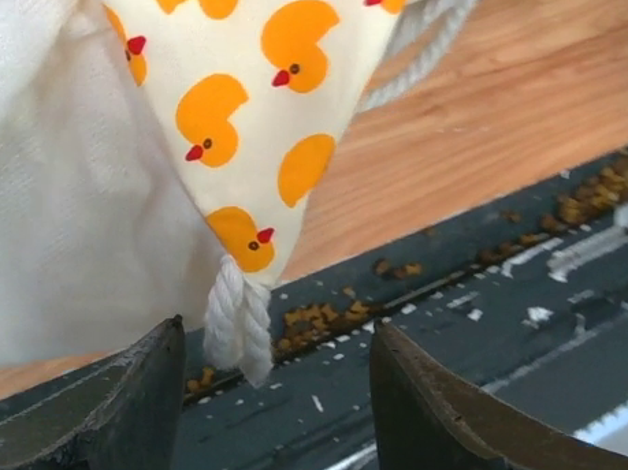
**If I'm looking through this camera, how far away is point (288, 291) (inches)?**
roughly 12.7 in

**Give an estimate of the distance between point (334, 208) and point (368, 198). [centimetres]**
roughly 2.0 cm

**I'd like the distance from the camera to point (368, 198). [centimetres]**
roughly 31.8 cm

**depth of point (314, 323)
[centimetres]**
roughly 32.4 cm

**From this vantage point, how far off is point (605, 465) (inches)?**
roughly 2.7 in

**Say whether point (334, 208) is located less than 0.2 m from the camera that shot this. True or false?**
false

